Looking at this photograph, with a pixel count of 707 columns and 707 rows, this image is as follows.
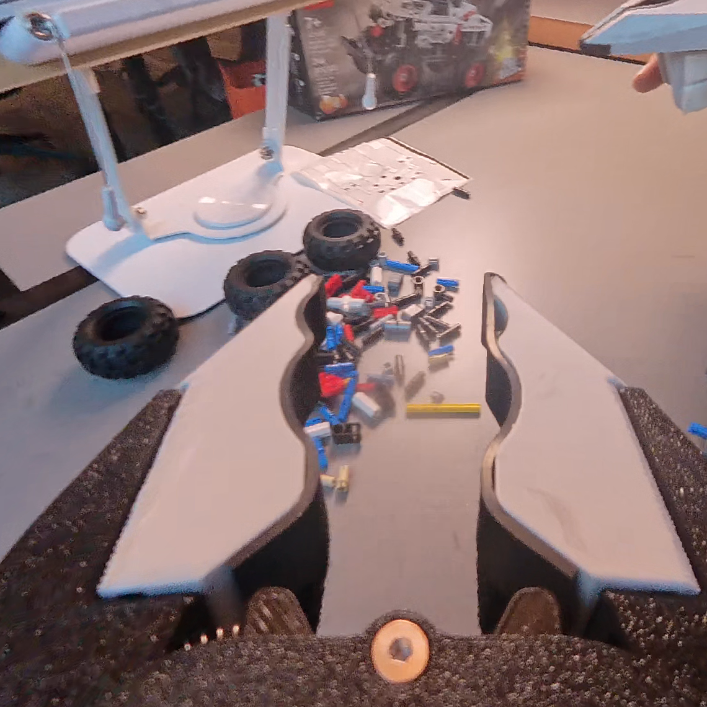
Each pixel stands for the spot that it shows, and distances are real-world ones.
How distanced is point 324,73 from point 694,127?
0.381 m

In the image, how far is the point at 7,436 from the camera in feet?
0.963

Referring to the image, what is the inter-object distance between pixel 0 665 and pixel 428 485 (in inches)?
7.51

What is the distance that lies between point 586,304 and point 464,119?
311mm

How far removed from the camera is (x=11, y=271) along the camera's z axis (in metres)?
0.410

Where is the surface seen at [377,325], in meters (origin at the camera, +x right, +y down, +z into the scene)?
(0.018, -0.018, 0.307)

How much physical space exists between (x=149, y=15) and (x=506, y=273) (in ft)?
0.817

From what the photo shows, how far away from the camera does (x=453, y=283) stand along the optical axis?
12.87 inches

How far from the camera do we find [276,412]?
91 millimetres

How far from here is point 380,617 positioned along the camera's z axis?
0.199 m

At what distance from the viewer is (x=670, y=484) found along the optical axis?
0.071 metres

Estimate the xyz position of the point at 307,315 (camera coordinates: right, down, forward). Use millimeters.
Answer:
(-10, -9, 121)

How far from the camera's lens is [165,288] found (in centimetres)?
36.5

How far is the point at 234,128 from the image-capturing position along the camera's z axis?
0.565 metres

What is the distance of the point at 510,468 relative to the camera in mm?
76

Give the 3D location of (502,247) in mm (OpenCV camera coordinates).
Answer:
(113, -79, 354)
